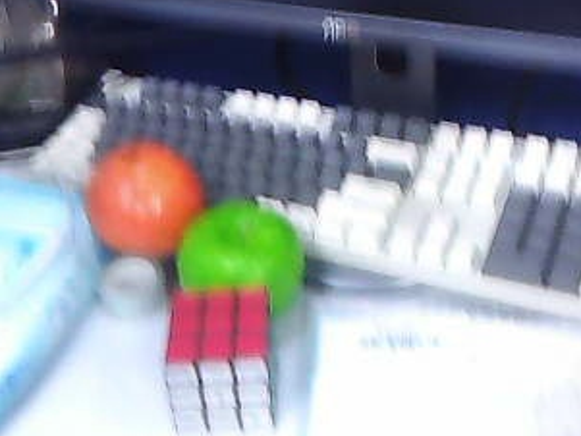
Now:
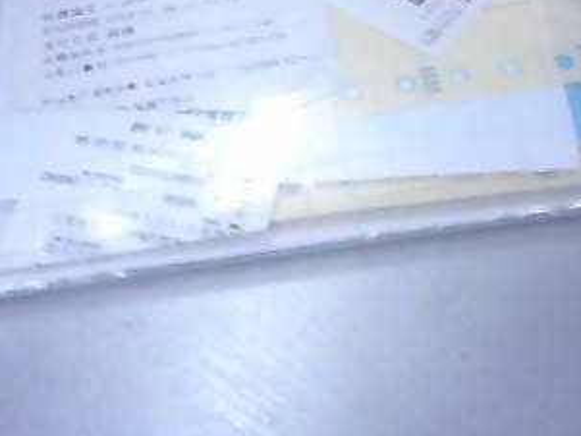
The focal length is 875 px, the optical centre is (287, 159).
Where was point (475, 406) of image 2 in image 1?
out of view
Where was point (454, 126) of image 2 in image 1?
out of view
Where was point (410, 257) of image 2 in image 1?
out of view
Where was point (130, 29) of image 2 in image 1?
out of view
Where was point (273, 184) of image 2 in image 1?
out of view
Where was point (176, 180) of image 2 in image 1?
out of view
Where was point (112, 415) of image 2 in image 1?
out of view
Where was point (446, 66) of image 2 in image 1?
out of view
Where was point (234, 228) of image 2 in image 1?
out of view
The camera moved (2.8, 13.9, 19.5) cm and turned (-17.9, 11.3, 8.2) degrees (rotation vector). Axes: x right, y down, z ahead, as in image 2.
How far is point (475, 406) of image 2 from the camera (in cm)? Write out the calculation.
Match in image 1: out of view, so can't triangulate
Depth ~ 16.8 cm
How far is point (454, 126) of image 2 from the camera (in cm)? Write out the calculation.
Match in image 1: out of view, so can't triangulate
Depth ~ 20.5 cm
